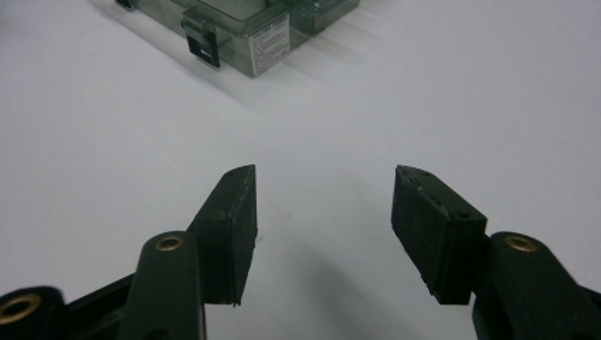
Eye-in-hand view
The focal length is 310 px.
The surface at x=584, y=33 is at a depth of 23.4 cm.
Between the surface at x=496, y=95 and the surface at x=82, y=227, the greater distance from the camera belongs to the surface at x=496, y=95.
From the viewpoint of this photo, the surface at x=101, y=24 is 24.7 cm away.
